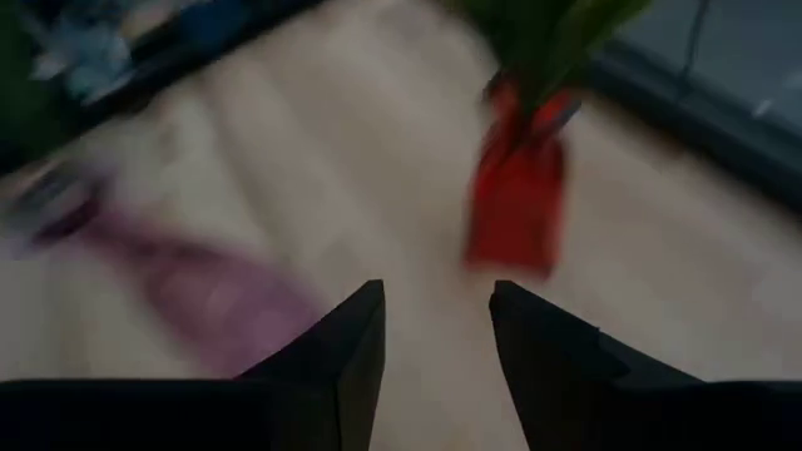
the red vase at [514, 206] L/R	right
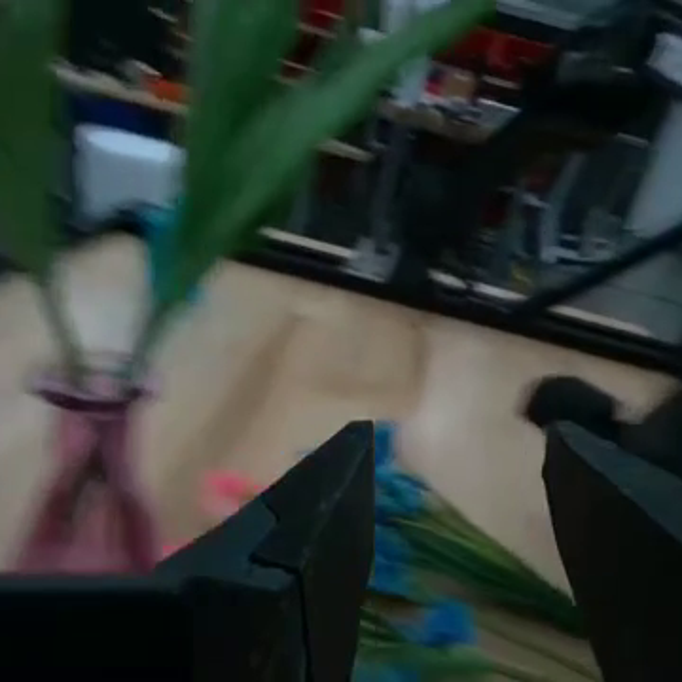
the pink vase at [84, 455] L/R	left
